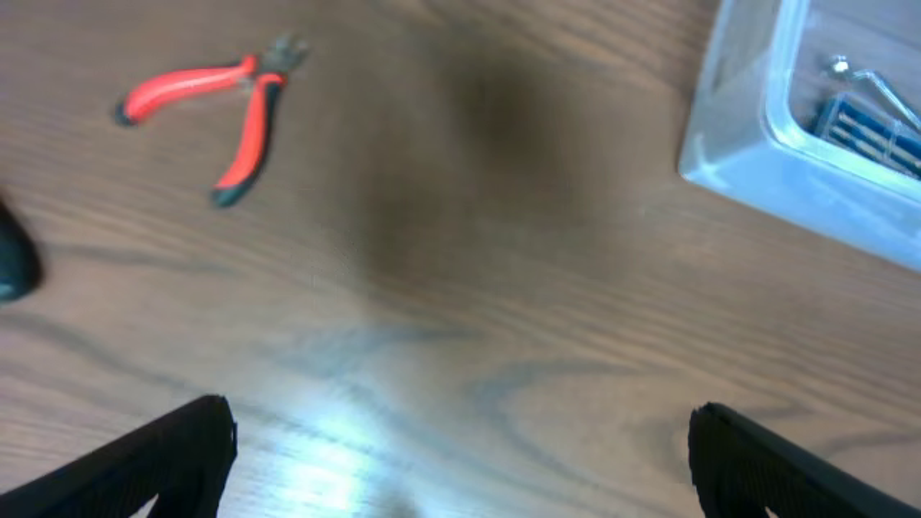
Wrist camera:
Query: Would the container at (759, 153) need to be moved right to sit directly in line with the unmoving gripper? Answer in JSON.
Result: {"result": false}
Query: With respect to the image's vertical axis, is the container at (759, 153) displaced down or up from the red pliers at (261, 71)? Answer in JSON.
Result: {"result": "down"}
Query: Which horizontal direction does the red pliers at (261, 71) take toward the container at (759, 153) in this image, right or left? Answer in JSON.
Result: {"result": "right"}
